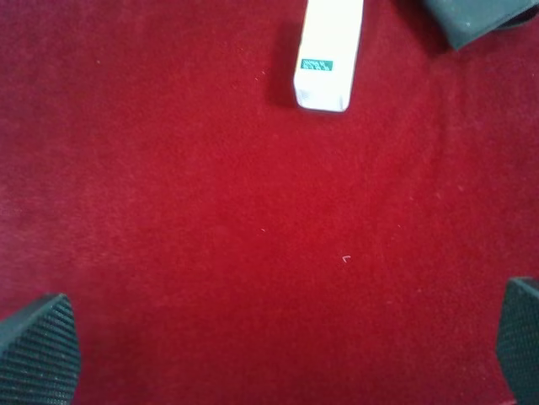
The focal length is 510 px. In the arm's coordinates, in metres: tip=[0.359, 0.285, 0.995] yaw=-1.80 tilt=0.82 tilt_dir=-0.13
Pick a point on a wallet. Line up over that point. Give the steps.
Wallet: at (465, 20)
Going straight down, the gripper lands at: (318, 387)
Gap right in the image ≈ 0.126 m
Gap up in the image ≈ 0.250 m
Image right, in the arm's axes = (cos(yaw), sin(yaw)) = (cos(-1.80), sin(-1.80)) = (-0.227, -0.974)
Image up, in the arm's axes = (-sin(yaw), cos(yaw)) = (0.974, -0.227)
Move = gap right · image right + gap up · image up = 0.126 · (-0.227, -0.974) + 0.250 · (0.974, -0.227) = (0.215, -0.179) m
New position = tip + move = (0.359, 0.285) + (0.215, -0.179) = (0.574, 0.106) m
Length of the move = √(0.215² + (-0.179)²) = 0.280 m
Lined up before moving (within 0.02 m)? 0.280 ≥ 0.02, so no
